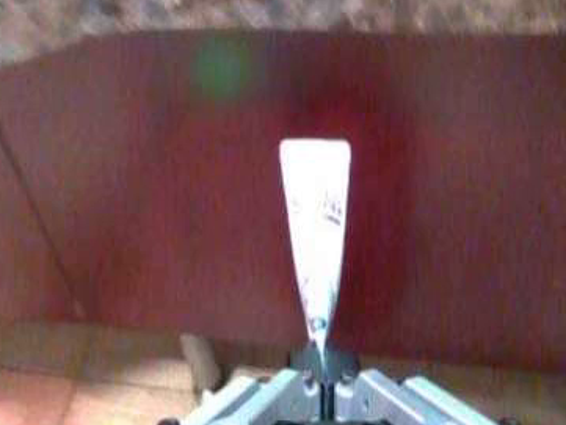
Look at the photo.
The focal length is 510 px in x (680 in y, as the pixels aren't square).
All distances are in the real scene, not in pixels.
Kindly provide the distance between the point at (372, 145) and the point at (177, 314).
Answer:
0.330m
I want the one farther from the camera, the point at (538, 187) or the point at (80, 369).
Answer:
the point at (80, 369)
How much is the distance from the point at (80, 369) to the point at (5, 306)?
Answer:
0.221m
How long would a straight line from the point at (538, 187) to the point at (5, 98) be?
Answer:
0.513m
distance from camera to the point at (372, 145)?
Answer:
0.465m
